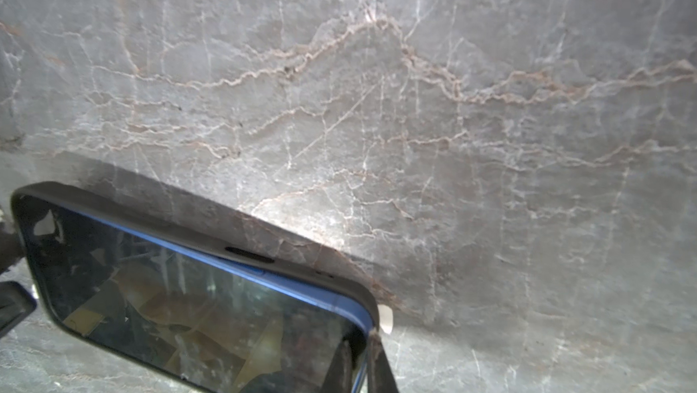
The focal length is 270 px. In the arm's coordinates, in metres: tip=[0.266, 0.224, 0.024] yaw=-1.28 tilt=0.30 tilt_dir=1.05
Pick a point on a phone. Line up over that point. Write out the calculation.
Phone: pixel (180, 304)
Where the gripper would land: (363, 324)
Error right in the image ≈ -0.074 m
Error up in the image ≈ 0.008 m
Image right, in the arm's axes = (cos(yaw), sin(yaw)) = (cos(-1.28), sin(-1.28)) = (0.287, -0.958)
Image up, in the arm's axes = (-sin(yaw), cos(yaw)) = (0.958, 0.287)
Move = error right × image right + error up × image up = -0.074 × (0.287, -0.958) + 0.008 × (0.958, 0.287) = (-0.014, 0.073) m
New position = tip + move = (0.266, 0.224) + (-0.014, 0.073) = (0.252, 0.297) m
Distance to move = √((-0.014)² + 0.073²) = 0.074 m
Lined up to begin with (within 0.02 m)? 0.074 ≥ 0.02, so no
